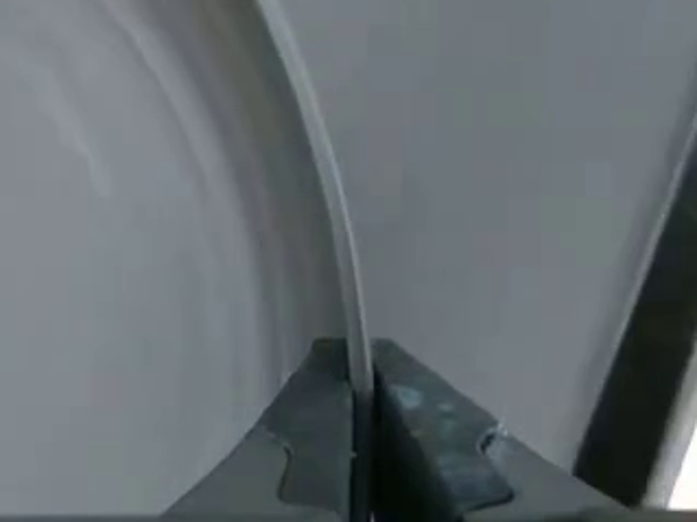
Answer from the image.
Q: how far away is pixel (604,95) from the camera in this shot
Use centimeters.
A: Approximately 24.4 centimeters.
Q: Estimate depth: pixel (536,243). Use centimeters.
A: Approximately 24.1 centimeters.
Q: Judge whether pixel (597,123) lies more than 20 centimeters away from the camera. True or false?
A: True.
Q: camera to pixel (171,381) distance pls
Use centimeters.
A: Approximately 13.2 centimeters.
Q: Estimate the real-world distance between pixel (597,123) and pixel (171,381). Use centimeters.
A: Approximately 17.7 centimeters.
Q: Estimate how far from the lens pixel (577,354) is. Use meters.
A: Approximately 0.245 meters.
